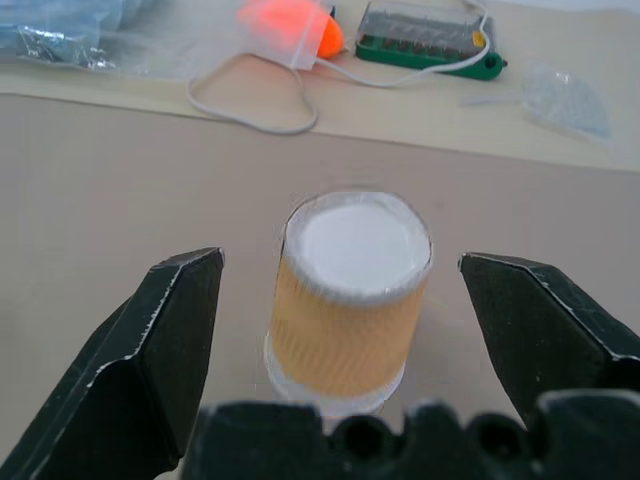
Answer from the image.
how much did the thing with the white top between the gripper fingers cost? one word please unknown
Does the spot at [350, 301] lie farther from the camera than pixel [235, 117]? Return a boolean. False
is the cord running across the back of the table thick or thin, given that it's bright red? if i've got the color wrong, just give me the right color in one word white
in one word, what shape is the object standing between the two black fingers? cylinder
